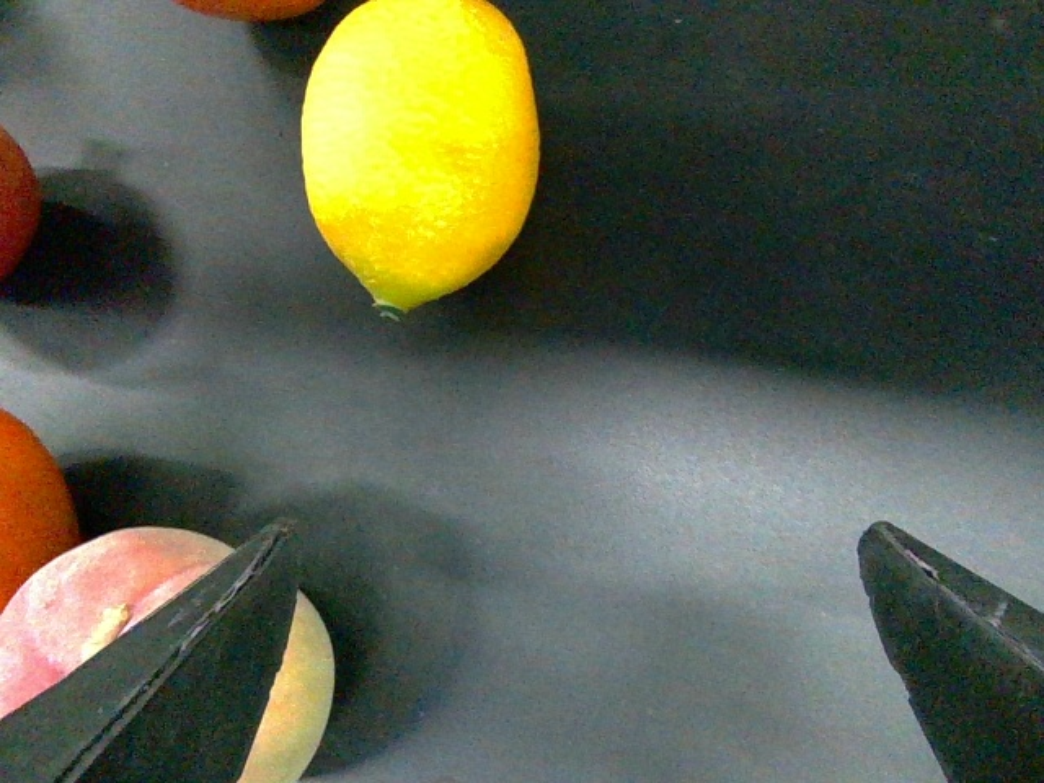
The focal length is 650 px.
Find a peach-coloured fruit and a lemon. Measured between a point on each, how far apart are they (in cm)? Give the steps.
Peach-coloured fruit: at (98, 620), depth ~ 14.5 cm
Lemon: at (420, 147), depth ~ 15.5 cm
Difference across the image ~ 13.1 cm
Depth difference = 15.5 - 14.5 = 1.0 cm
Straight-line distance = sqrt(difference across the image**2 + depth difference**2) = sqrt(13.1**2 + 1.0**2) = 13.1 cm
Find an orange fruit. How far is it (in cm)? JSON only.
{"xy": [25, 508], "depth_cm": 18.0}
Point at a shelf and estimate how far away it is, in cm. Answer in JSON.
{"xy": [734, 410], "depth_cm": 19.4}
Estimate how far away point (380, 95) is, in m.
0.15
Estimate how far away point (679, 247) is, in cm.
20.7
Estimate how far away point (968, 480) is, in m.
0.18
